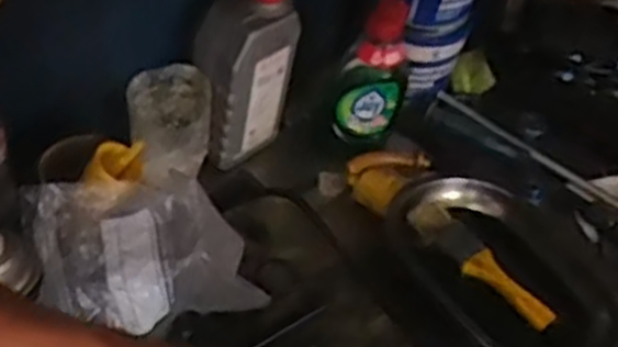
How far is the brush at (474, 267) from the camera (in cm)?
73.8
